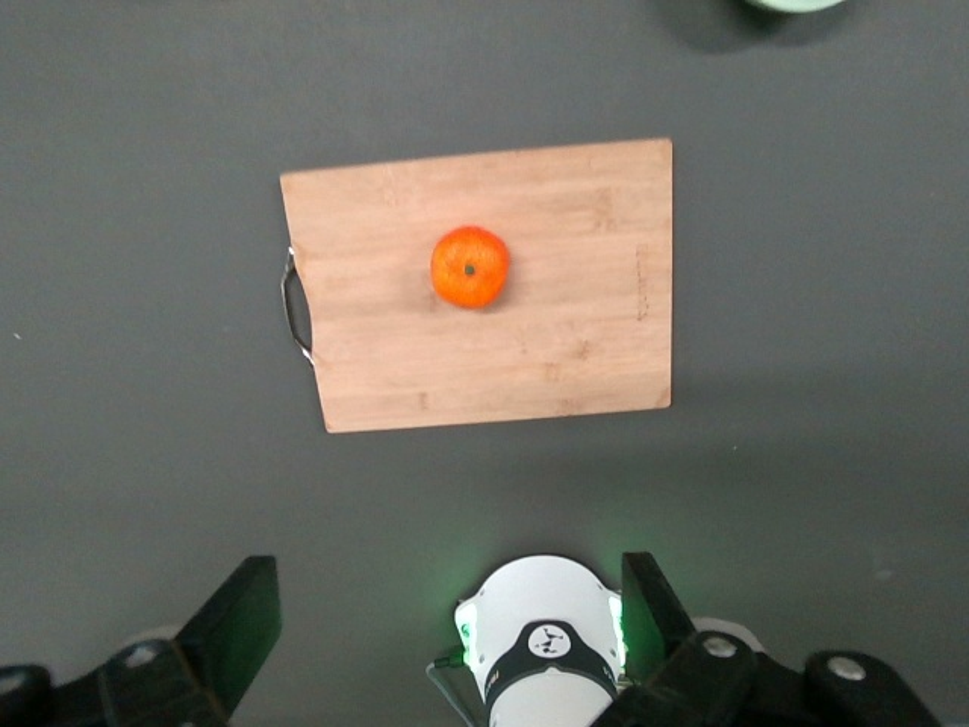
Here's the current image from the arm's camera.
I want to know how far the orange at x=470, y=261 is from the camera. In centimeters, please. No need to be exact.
I'd estimate 46 centimeters.

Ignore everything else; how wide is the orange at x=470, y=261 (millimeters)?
61 millimeters

